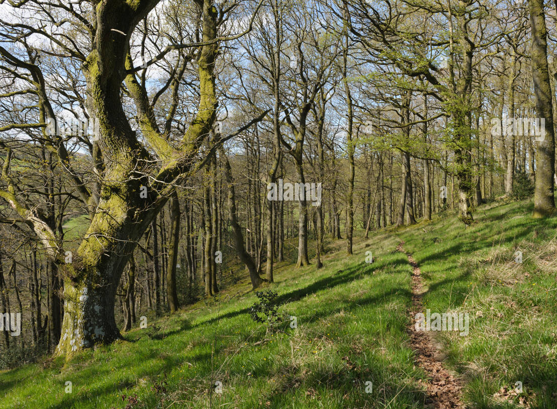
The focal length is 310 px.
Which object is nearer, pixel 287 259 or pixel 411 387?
pixel 411 387

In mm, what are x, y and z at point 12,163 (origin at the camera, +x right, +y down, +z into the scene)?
(-9243, -1397, 11254)

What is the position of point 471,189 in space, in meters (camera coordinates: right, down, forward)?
(8.82, -0.69, 13.58)

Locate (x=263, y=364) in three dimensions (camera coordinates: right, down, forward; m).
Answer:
(-0.20, 2.27, 4.29)

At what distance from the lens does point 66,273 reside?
26.5 ft

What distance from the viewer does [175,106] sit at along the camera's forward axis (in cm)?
1334

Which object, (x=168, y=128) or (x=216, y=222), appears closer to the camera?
(x=168, y=128)

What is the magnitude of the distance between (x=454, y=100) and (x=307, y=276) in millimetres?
10058

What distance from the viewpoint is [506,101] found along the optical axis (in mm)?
23382

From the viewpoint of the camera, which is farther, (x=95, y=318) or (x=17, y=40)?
(x=17, y=40)

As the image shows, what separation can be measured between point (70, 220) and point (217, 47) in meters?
13.4

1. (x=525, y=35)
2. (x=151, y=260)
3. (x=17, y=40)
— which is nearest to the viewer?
(x=17, y=40)

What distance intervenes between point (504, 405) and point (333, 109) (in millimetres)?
25135

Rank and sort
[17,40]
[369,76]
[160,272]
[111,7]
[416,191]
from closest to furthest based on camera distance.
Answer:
[111,7] < [17,40] < [369,76] < [160,272] < [416,191]

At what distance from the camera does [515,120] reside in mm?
21177

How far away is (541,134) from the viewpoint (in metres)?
9.29

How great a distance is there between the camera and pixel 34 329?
860 inches

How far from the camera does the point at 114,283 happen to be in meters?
8.36

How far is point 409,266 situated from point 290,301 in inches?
160

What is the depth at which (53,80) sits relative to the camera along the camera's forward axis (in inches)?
612

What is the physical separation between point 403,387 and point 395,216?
5581 cm

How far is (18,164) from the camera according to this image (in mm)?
10124

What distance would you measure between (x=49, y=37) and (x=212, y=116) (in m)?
6.94
